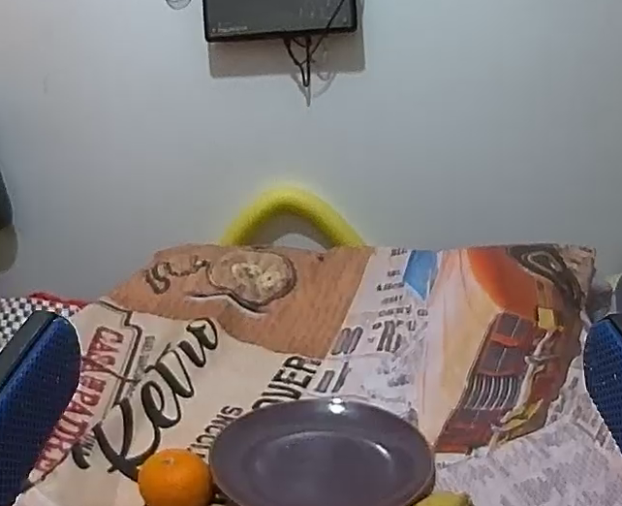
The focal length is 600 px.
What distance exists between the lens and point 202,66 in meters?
1.539

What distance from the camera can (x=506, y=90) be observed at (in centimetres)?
148.0

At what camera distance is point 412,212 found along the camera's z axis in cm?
161.8

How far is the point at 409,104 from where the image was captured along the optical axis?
1519 millimetres

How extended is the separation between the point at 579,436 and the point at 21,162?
169.1 centimetres

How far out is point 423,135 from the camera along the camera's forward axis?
5.061 ft

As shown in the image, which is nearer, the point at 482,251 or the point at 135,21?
the point at 482,251

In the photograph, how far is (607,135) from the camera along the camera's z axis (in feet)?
4.888

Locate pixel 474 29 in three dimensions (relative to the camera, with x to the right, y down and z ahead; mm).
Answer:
(425, -570, 1435)

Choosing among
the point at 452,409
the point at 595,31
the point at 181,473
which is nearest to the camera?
the point at 181,473

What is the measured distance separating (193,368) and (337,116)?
1025 millimetres

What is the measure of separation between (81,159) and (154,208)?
0.265m

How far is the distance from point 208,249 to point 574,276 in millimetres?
560

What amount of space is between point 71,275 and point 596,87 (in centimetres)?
164.9

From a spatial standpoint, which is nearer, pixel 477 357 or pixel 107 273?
pixel 477 357

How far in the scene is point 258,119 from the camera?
1.573 m

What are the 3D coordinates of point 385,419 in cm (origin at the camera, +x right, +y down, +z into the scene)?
(7.1, 16.4, 57.1)

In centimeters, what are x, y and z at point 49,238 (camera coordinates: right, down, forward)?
(-81.5, -2.2, 175.5)

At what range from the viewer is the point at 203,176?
164.1cm

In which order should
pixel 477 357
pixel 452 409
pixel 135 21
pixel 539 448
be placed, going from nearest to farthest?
pixel 539 448 < pixel 452 409 < pixel 477 357 < pixel 135 21

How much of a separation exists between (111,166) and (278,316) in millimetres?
1066

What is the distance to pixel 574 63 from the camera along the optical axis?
56.50 inches

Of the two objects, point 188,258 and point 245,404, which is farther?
point 188,258
